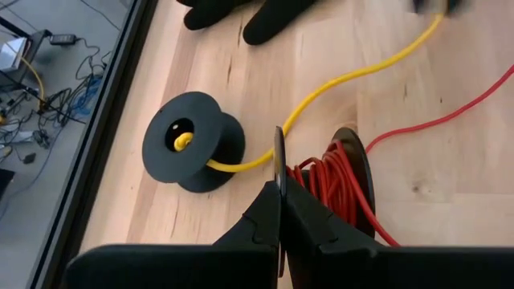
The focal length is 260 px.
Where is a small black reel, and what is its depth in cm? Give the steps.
Position in the image: (191, 115)
Edges: (176, 181), (216, 102)
Span in pixels = sqrt((216 - 176)^2 + (181 - 102)^2) = 89 px
True span ≈ 5.8 cm
Distance = focal length * true span / span in pixels = 260 * 5.8 / 89 = 16.9 cm
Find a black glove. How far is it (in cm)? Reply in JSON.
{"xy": [268, 17], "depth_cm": 21.4}
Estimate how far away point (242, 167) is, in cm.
16.9
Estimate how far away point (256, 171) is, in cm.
18.2
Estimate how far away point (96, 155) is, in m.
0.246
